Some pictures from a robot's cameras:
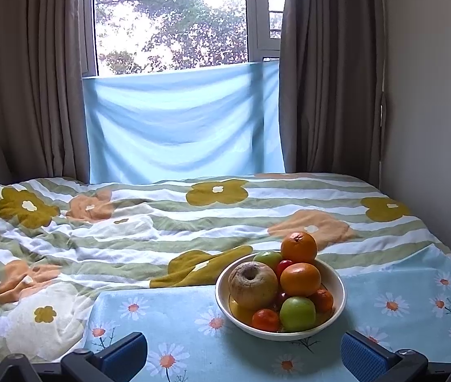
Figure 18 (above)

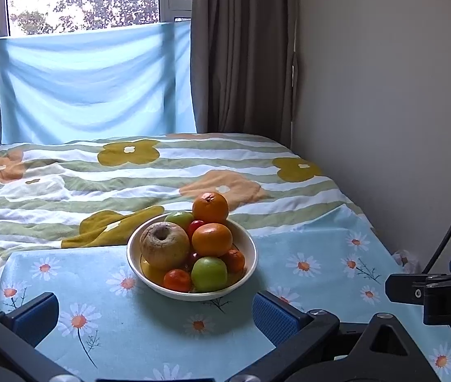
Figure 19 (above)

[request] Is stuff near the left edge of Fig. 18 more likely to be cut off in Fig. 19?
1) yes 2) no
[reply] 1)
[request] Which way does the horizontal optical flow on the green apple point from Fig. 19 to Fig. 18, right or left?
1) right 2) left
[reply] 1)
